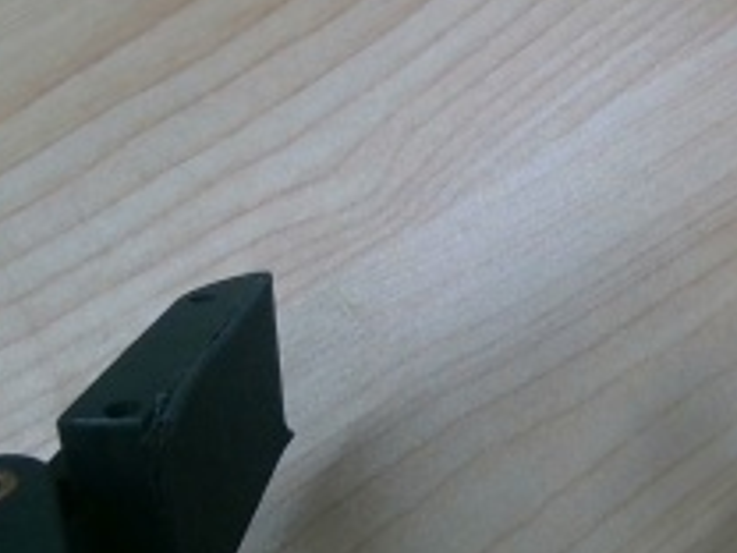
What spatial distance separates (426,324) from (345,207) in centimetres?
2.7

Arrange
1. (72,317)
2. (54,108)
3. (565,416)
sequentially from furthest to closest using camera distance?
(54,108) > (72,317) > (565,416)

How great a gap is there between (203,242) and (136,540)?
0.236 ft

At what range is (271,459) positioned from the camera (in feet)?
0.358

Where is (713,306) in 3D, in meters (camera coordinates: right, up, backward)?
(0.056, -0.005, -0.118)

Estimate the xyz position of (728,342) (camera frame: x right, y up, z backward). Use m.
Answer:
(0.057, -0.010, -0.114)

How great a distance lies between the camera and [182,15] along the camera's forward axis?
16.2 cm

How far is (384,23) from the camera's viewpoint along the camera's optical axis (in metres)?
0.155

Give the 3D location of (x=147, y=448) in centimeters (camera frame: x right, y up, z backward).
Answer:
(-1.9, -1.5, -6.8)

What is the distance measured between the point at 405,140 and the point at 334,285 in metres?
0.031

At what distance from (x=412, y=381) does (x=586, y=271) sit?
0.034m

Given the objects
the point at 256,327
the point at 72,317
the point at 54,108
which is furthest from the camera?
the point at 54,108

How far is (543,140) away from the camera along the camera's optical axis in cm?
13.7

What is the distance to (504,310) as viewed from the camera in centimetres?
12.3

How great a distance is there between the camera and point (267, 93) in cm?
15.0

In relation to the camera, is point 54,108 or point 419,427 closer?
point 419,427

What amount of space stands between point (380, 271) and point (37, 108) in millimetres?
76

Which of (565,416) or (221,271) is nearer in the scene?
(565,416)

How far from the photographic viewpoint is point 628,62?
0.468ft

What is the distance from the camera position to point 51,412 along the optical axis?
0.411 ft

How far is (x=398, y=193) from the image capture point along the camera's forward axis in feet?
0.445

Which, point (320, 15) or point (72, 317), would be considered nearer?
point (72, 317)

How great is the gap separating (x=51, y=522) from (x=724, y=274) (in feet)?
0.336
